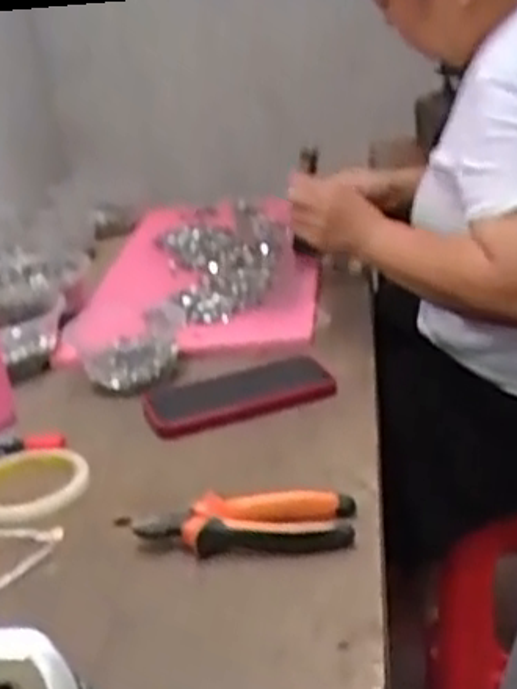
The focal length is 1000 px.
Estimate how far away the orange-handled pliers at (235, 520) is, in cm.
70.2
